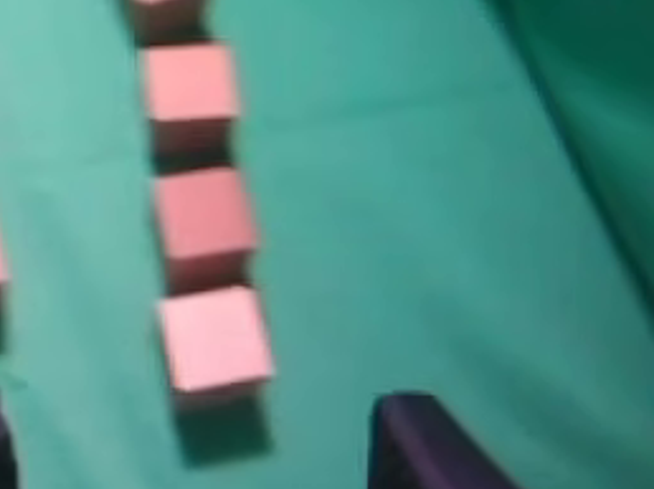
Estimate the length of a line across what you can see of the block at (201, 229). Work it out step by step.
Actual size: about 3.1 cm
Opposite edges: (162, 236), (254, 220)
Size in pixels = sqrt((254 - 162)^2 + (236 - 220)^2) = 93 px
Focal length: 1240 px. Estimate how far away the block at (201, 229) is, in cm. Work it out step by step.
Depth = focal length * actual size / size in pixels = 1240 * 3.1 / 93 = 41.3 cm
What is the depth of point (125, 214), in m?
0.440
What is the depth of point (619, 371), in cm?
43.2
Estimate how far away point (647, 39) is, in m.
0.433
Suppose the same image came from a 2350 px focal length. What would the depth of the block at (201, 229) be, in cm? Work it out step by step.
Depth = focal length * actual size / size in pixels = 2350 * 3.1 / 93 = 78.3 cm
